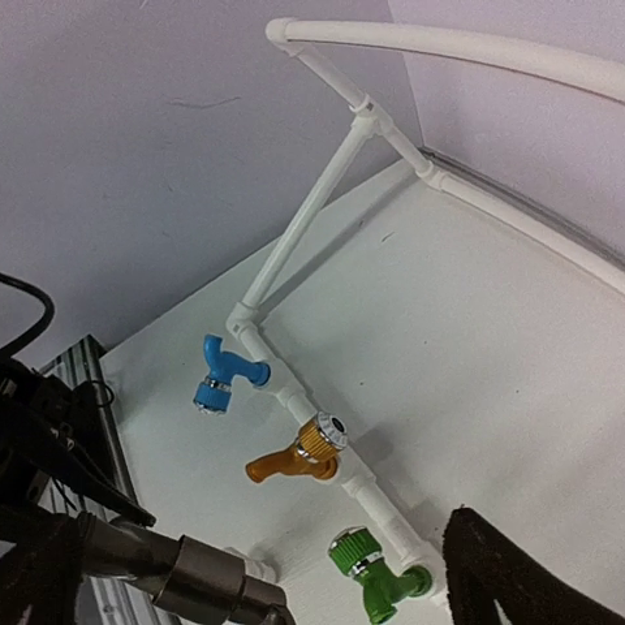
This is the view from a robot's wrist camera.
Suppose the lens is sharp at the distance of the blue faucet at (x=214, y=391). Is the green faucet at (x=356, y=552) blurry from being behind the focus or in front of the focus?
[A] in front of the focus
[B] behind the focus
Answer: [A] in front of the focus
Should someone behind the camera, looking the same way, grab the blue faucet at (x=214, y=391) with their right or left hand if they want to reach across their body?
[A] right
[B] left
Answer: [A] right
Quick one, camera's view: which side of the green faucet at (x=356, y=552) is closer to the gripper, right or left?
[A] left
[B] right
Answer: [A] left
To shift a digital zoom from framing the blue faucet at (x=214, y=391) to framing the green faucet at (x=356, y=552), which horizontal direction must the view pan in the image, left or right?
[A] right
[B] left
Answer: [A] right
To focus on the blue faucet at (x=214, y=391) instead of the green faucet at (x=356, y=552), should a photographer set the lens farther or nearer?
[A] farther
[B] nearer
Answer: [A] farther
